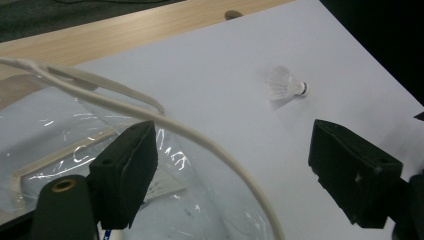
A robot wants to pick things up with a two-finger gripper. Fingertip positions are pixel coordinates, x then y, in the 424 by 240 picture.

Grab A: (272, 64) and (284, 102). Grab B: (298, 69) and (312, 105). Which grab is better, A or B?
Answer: A

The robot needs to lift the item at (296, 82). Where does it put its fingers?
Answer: [[273, 66], [295, 96]]

